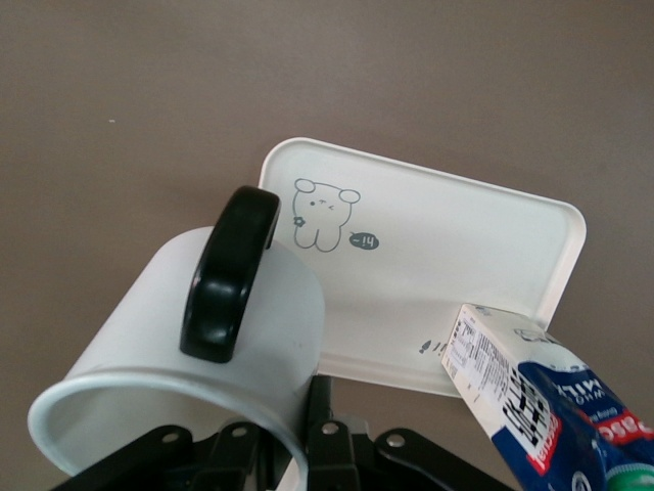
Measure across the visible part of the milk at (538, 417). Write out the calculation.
Actual span ≈ 9.2 cm
Edge pixels: (502, 455), (587, 367)
Apparent span = √((587 − 502)² + (455 − 367)²) = 122 px
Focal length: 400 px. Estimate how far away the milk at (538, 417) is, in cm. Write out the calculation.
Distance = focal length × actual span / apparent span = 400 × 9.2 / 122 = 30.2 cm
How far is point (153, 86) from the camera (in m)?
0.33
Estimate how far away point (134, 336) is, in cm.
11.8
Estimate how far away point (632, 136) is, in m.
0.35
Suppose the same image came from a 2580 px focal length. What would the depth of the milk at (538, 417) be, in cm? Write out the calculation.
Distance = focal length × actual span / apparent span = 2580 × 9.2 / 122 = 194.6 cm
